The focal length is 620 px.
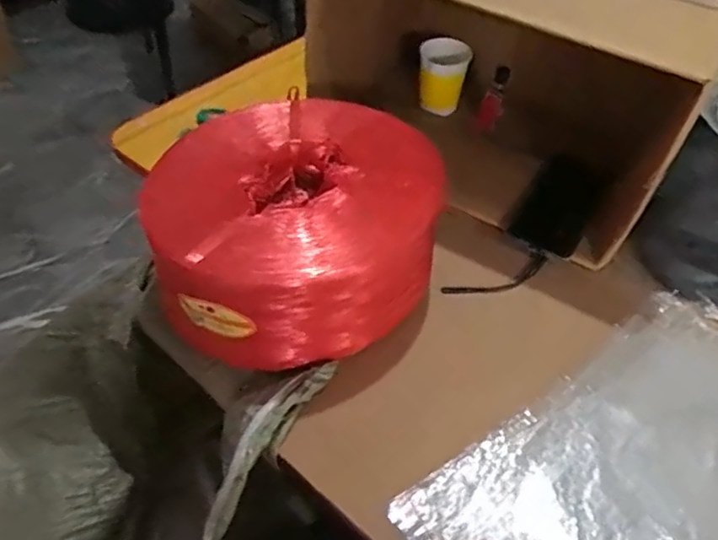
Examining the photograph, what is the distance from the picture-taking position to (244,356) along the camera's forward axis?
1.904ft

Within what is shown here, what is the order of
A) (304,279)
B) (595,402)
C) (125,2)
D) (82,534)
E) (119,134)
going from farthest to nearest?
(125,2), (119,134), (82,534), (595,402), (304,279)

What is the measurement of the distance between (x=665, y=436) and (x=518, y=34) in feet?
1.86

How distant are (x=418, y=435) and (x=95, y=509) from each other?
1.478 feet

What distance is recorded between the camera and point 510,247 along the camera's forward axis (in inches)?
28.47

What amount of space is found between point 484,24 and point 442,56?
0.10 metres

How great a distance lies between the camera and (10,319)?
1445 millimetres

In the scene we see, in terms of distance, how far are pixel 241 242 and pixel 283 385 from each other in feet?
0.43

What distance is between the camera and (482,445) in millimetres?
545

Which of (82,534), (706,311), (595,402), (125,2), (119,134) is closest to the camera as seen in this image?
(595,402)

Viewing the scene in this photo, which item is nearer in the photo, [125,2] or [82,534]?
[82,534]

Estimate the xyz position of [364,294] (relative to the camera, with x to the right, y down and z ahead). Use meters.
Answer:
(0.005, 0.022, 0.550)

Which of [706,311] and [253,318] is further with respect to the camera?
[706,311]

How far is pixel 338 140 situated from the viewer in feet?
2.11

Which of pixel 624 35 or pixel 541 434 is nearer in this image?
pixel 541 434

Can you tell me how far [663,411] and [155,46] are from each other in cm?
186.6

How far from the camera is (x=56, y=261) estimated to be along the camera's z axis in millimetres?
1632

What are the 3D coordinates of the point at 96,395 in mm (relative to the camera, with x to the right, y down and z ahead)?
(-331, 158, 783)

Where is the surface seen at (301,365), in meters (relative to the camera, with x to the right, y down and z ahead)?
(-0.054, 0.089, 0.579)

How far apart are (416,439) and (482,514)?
0.08 m

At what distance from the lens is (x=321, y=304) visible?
53.6cm

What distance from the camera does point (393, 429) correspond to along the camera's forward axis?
0.55 metres

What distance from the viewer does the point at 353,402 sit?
571mm
